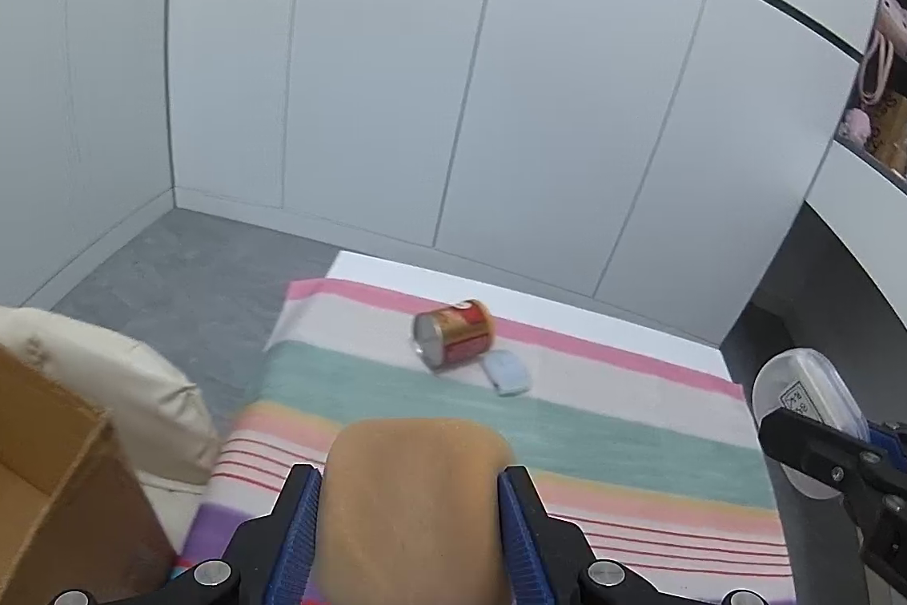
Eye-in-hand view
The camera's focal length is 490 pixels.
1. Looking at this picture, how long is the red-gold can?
~3.1 inches
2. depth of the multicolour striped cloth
~17.5 inches
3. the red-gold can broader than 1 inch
Yes
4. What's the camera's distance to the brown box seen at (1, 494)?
~12.8 inches
